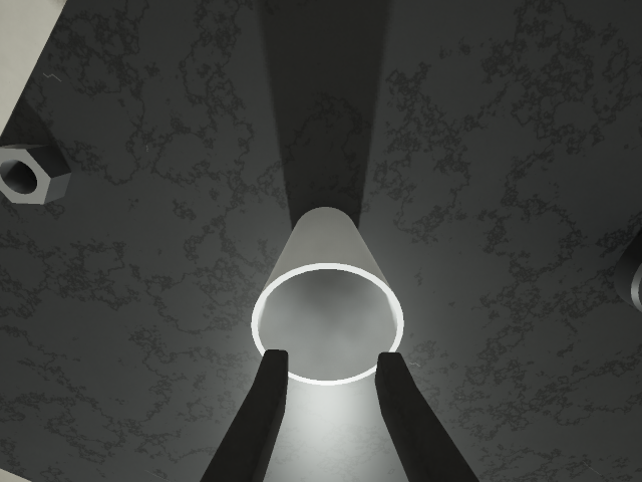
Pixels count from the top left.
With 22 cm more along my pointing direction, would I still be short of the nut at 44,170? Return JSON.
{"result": false}

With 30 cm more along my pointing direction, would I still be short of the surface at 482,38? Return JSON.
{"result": false}

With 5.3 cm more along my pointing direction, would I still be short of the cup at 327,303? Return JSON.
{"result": true}

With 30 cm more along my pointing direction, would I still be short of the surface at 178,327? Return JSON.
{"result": false}

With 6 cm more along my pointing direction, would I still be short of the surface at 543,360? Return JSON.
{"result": true}

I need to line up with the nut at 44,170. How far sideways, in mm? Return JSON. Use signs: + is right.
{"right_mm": -194}

